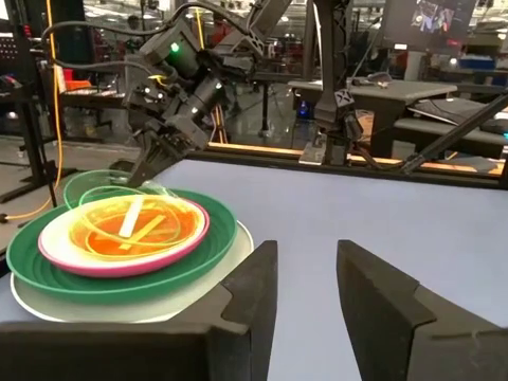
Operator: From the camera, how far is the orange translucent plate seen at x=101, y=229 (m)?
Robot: Approx. 0.435 meters.
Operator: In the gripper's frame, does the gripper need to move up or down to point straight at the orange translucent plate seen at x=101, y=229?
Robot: Down.
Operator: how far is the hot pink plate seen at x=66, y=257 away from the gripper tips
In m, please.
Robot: Approx. 0.340 meters.
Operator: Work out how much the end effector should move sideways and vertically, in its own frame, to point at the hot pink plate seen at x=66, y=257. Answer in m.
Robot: 0.229 meters left, 0.130 meters down.
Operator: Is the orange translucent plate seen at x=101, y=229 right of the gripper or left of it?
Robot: Left.
